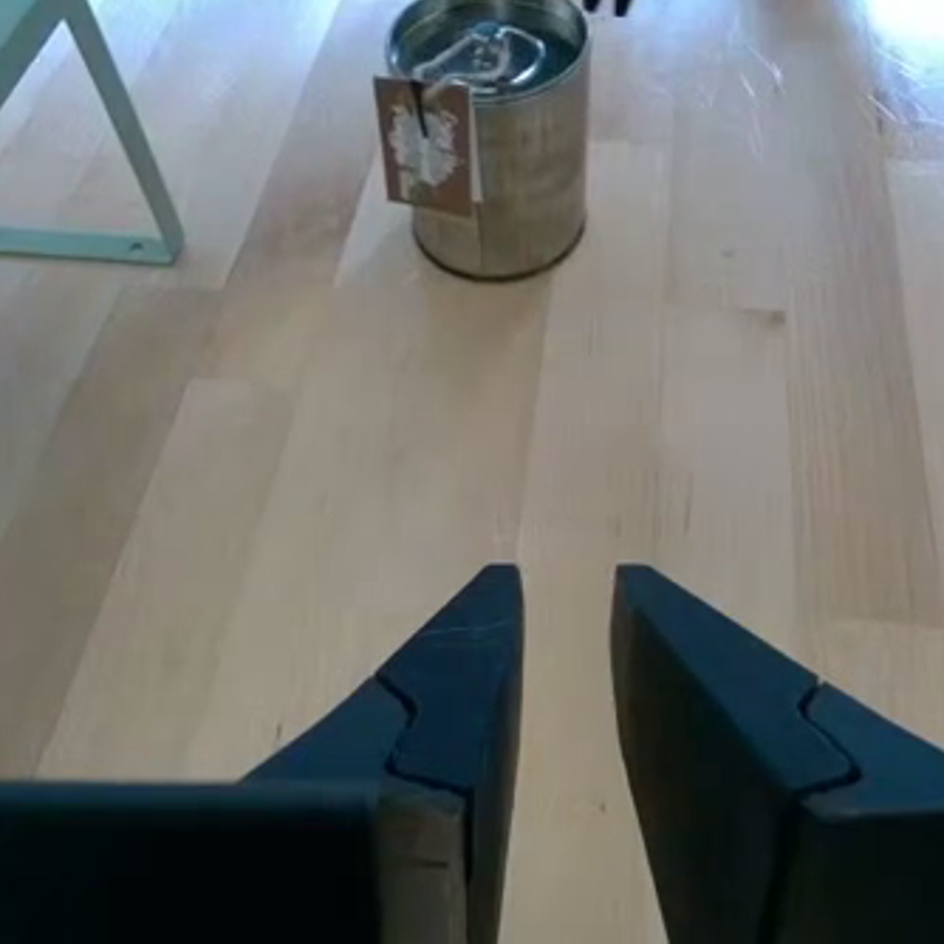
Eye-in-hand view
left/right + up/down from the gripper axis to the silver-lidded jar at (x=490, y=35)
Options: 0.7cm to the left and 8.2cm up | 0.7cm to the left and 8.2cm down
0.7cm to the left and 8.2cm up
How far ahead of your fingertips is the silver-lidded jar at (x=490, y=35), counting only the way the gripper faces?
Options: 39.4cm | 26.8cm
26.8cm
